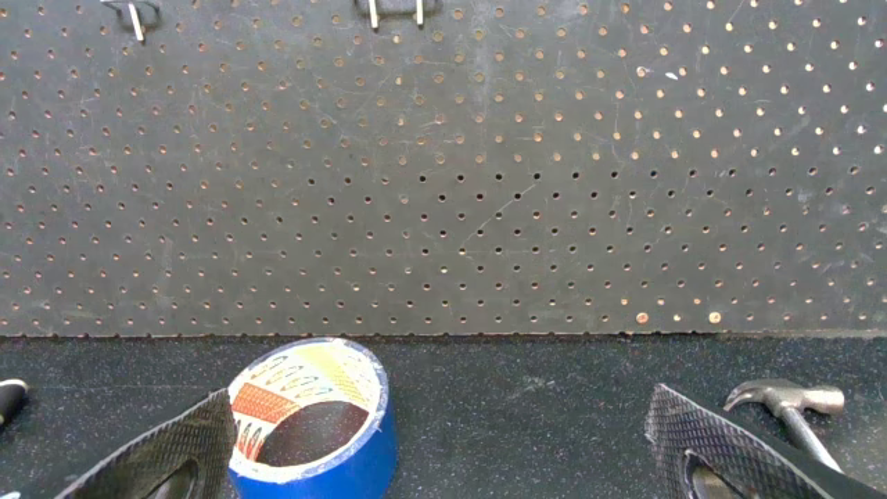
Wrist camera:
In the camera view, does sliding the tape roll located at <312, 368> away from the hammer located at <783, 395> mean moving it left or right?
Left

Scanning the picture right to left like Arabic text, which would you reach first, the hammer located at <783, 395> or the tape roll located at <312, 368>?
The hammer

